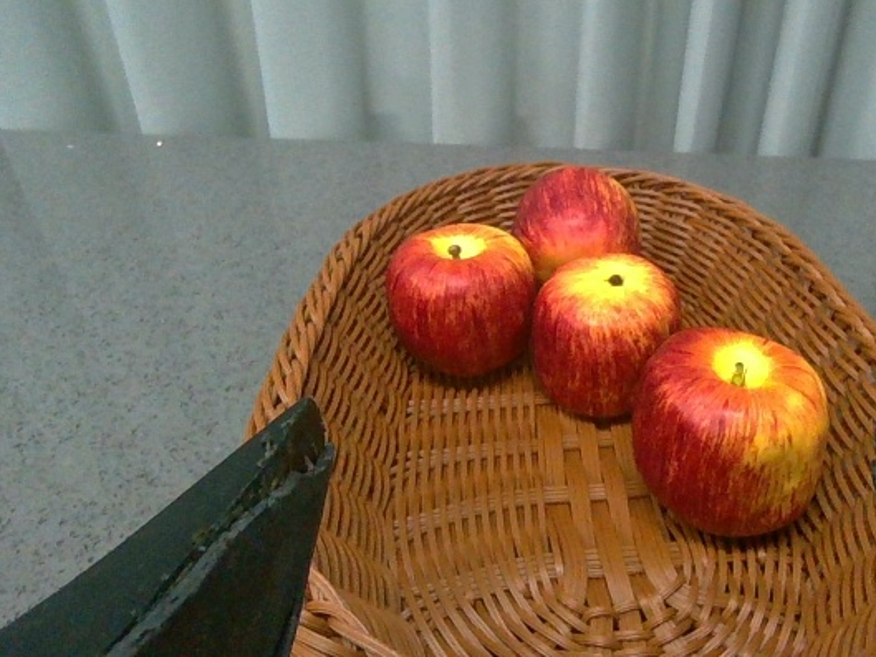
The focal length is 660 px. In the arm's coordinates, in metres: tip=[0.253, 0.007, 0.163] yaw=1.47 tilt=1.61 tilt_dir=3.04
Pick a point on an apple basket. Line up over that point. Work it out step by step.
Apple basket: pixel (494, 525)
Spot straight below the gripper: below the picture
Gap right in the picture ≈ -0.019 m
Gap up in the picture ≈ 0.096 m
Picture right, in the arm's axes = (cos(yaw), sin(yaw)) = (cos(1.47), sin(1.47)) = (0.101, 0.995)
Picture up, in the arm's axes = (-sin(yaw), cos(yaw)) = (-0.995, 0.101)
Move = gap right · picture right + gap up · picture up = -0.019 · (0.101, 0.995) + 0.096 · (-0.995, 0.101) = (-0.097, -0.009) m
New position = tip + move = (0.253, 0.007) + (-0.097, -0.009) = (0.156, -0.002) m
Distance to move = √((-0.097)² + (-0.009)²) = 0.097 m
Already lined up (within 0.02 m)? 0.097 ≥ 0.02, so no
